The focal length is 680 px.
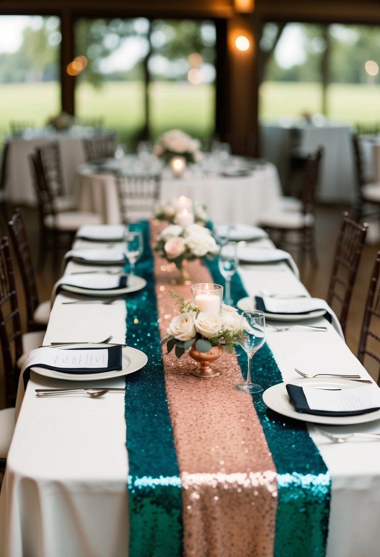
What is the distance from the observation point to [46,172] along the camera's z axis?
593 cm

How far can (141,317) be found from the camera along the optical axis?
241cm

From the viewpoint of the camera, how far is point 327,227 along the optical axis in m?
7.94

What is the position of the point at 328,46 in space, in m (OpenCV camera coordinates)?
(2.07, -3.48, 10.24)

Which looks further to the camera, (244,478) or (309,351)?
(309,351)

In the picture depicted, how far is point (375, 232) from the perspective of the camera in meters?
7.16

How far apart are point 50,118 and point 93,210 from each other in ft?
11.5

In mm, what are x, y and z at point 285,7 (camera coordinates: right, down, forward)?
(1300, -3696, 9320)

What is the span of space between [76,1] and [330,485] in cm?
908

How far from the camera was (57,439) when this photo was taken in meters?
1.53

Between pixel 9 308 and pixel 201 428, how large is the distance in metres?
3.46

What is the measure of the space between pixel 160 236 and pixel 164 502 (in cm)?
149

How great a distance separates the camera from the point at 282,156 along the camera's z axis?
395 inches

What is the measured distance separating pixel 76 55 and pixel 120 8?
98 centimetres

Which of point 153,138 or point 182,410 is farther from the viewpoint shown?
point 153,138

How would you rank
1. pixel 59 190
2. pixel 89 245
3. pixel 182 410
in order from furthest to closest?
pixel 59 190 > pixel 89 245 > pixel 182 410

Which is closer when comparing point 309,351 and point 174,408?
point 174,408

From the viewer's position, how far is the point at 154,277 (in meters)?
2.95

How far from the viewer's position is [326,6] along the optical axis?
31.0ft

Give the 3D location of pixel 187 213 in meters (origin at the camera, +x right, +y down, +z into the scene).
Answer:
(-0.01, -0.30, 3.10)

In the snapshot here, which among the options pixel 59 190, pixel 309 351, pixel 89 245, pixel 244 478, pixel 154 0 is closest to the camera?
pixel 244 478

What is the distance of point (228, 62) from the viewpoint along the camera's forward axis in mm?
9570

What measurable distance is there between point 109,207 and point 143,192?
1.35ft
